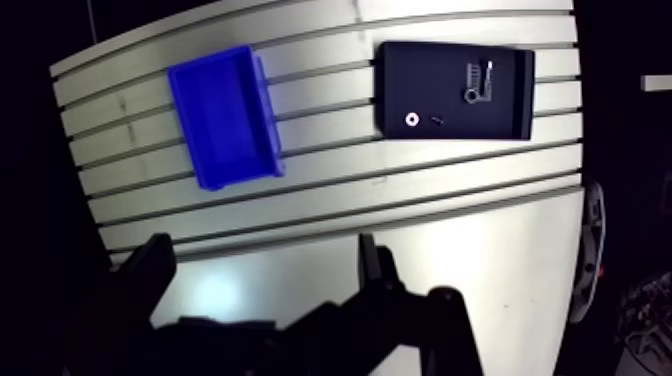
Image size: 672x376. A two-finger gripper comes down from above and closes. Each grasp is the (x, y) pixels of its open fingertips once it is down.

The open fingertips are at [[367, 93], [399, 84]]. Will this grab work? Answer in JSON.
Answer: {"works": true}

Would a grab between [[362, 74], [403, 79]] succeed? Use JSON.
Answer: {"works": true}

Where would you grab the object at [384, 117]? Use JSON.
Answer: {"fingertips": [[372, 85], [394, 87]]}

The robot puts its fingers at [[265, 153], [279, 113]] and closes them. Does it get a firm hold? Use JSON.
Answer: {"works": false, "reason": "slips"}

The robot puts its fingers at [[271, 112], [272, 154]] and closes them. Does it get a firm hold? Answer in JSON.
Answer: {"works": false, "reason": "too_narrow"}

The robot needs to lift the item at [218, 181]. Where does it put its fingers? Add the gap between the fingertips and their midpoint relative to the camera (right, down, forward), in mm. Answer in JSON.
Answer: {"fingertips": [[179, 145], [217, 131]], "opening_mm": 56, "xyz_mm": [-167, -75, 457]}

